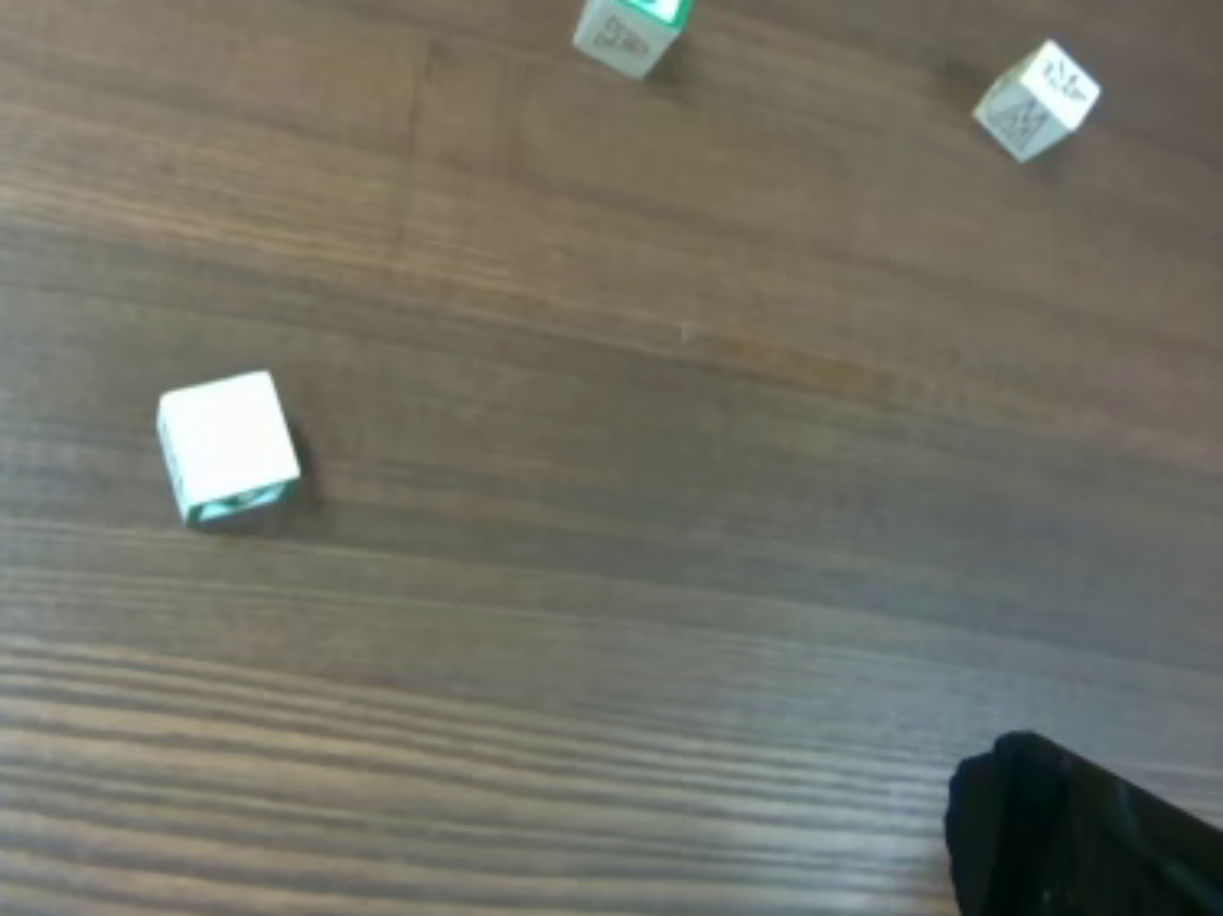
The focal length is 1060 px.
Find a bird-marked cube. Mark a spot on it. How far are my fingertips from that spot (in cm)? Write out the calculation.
Where the fingertips would meet: pixel (467, 787), depth ≈ 9.5 cm
Bird-marked cube: pixel (1035, 105), depth ≈ 42.2 cm
Forward = object depth − fingertip depth = 42.2 − 9.5 = 32.7 cm
Right of the fingertips ≈ 22.5 cm
Down from the fingertips ≈ -15.7 cm
Straight-line distance = √(forward² + right² + down²) = √(32.7² + 22.5² + (-15.7)²) = 42.7 cm
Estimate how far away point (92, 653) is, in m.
0.279
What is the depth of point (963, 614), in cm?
36.8
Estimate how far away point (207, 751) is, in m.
0.281
